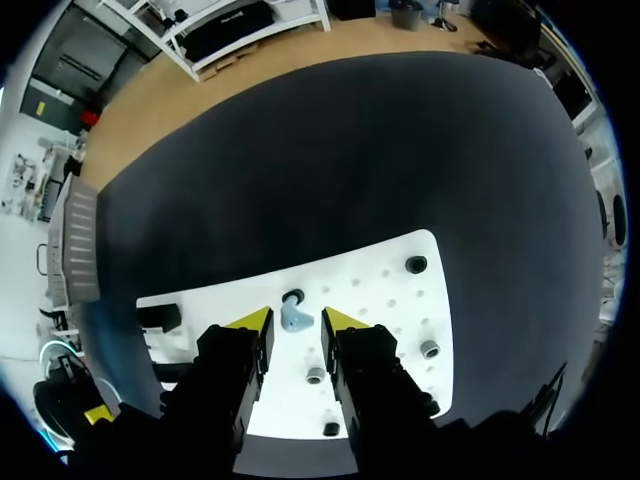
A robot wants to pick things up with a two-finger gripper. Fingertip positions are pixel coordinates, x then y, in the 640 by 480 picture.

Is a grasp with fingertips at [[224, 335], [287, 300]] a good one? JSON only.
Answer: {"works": false, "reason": "finger_hits_object"}

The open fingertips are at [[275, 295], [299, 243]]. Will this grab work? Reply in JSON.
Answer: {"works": false, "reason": "slips"}

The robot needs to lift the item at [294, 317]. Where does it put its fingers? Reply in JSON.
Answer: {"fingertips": [[262, 278], [341, 332]]}

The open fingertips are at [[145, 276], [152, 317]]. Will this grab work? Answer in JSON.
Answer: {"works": false, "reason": "finger_hits_object"}

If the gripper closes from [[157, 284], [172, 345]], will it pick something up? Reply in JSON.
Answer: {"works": true}

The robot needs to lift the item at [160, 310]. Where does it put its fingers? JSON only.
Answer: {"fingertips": [[159, 293], [169, 336]]}

